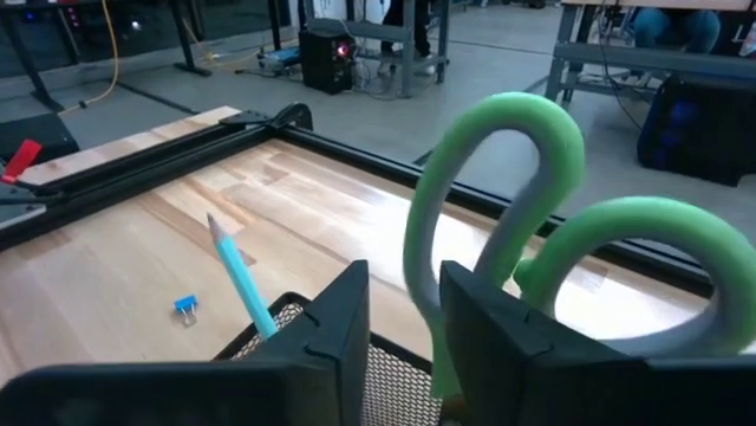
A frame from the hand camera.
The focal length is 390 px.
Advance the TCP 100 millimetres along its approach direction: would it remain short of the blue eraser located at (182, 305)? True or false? True
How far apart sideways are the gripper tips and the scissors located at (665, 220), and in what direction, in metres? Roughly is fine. 0.05 metres right
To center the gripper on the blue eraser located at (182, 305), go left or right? Left
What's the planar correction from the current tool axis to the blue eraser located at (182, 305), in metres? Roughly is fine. 0.16 metres left, 0.11 metres down
